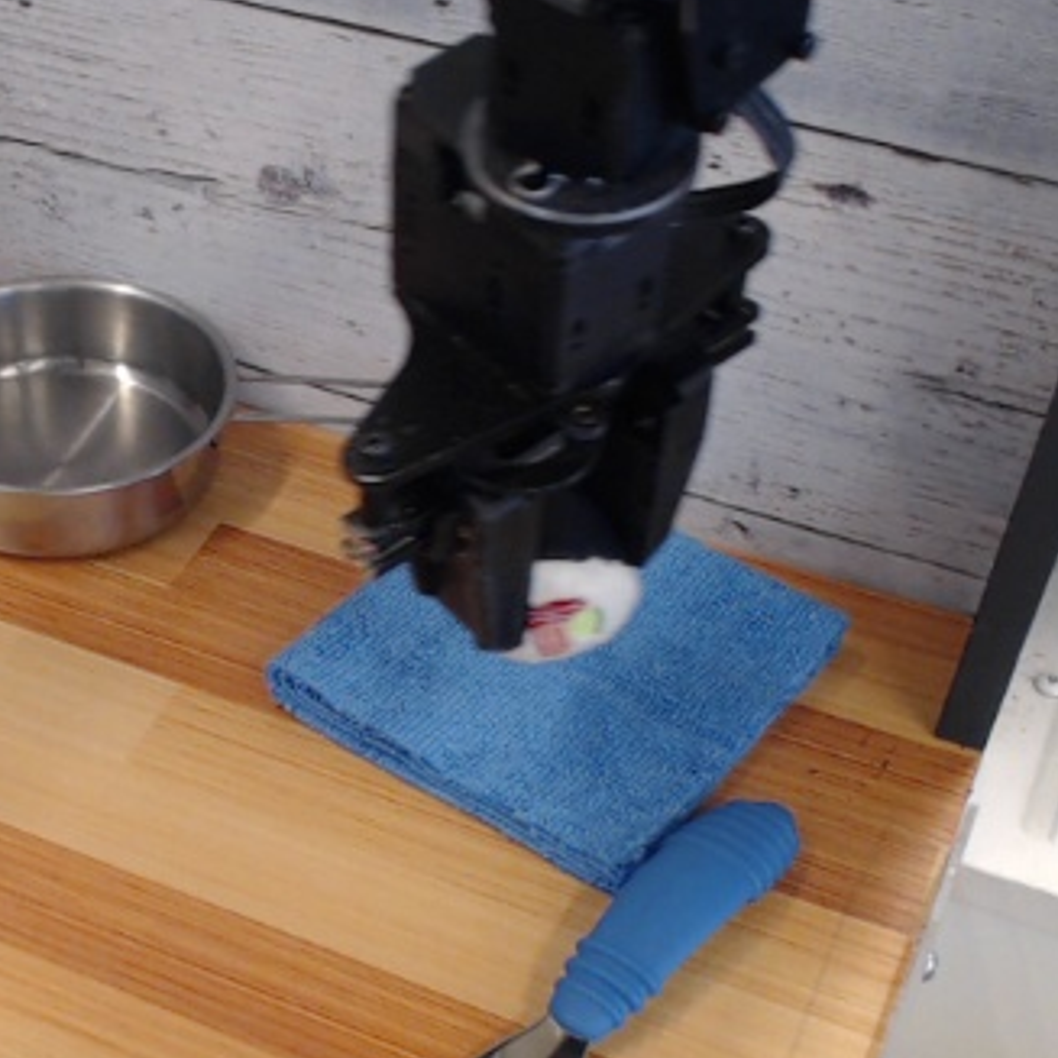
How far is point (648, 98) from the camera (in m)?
0.312
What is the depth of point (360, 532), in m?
0.367
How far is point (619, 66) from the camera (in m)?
0.304
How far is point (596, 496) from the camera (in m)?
0.424
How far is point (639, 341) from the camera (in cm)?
36.5
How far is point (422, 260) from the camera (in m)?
0.368
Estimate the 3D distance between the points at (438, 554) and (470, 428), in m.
0.053
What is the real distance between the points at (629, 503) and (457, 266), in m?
0.079
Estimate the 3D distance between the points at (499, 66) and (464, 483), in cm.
7.7
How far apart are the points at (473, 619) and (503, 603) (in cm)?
0.7
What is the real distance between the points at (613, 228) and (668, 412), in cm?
7.0
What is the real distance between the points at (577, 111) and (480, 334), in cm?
5.7
